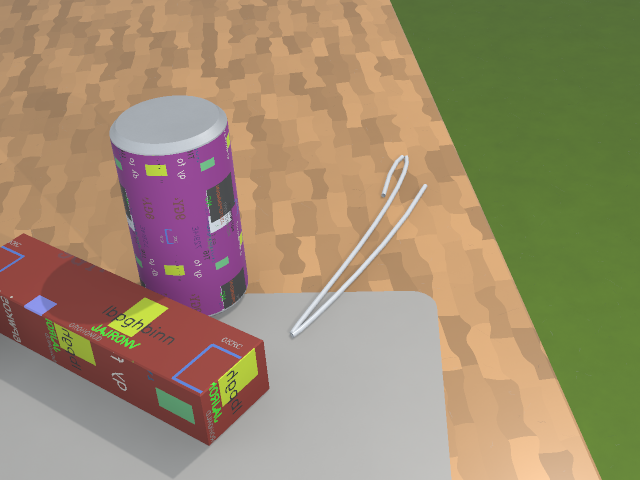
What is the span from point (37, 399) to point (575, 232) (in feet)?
4.256

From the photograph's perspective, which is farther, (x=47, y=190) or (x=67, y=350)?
(x=47, y=190)

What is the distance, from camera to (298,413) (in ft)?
1.659

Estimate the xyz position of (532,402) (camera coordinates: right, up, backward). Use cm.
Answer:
(11.2, -8.6, -50.2)

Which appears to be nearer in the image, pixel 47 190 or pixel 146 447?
pixel 146 447

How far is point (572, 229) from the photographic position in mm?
1677

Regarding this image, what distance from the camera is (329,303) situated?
577 mm

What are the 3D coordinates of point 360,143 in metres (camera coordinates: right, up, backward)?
(0.032, 0.076, -0.745)

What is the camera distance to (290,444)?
1.600 ft

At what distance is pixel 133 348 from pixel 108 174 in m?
0.259

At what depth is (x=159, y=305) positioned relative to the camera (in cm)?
53.0

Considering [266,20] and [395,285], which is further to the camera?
[266,20]

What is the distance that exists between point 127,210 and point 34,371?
0.351 ft

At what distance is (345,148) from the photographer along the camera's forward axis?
29.12 inches

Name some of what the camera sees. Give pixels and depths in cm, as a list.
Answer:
- can [182, 201]: 52.3 cm

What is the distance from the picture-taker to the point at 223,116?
1.749 feet

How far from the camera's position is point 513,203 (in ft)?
5.767

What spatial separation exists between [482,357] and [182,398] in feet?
0.557
